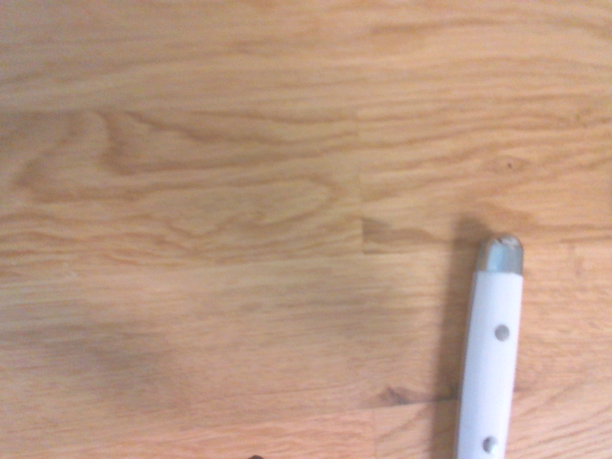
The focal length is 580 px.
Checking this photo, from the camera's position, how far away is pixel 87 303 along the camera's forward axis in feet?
0.560

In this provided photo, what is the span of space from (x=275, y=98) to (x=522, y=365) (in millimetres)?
120

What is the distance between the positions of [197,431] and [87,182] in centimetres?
8.1

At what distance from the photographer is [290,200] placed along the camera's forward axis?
0.607 ft

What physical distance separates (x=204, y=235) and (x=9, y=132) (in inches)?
2.50

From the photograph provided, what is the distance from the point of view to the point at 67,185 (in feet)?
0.567

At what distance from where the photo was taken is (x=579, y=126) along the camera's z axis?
0.679 ft

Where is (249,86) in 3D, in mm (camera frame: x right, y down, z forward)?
(-19, -44, 186)

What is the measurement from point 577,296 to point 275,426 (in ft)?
0.362

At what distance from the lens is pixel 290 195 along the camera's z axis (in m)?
0.185

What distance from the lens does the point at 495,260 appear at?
0.182 metres

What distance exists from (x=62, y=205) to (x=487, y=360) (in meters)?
0.135

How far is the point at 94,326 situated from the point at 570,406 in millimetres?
155

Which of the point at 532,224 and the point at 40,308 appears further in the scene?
the point at 532,224

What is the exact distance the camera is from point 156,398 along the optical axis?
0.172m

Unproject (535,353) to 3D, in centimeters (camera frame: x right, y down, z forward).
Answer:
(7.6, 4.3, 19.5)

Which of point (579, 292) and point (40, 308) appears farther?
point (579, 292)

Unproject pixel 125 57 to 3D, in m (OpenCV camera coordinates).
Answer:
(-0.056, -0.051, 0.179)

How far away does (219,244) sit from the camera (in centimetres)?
17.9

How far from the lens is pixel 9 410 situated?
6.47 inches
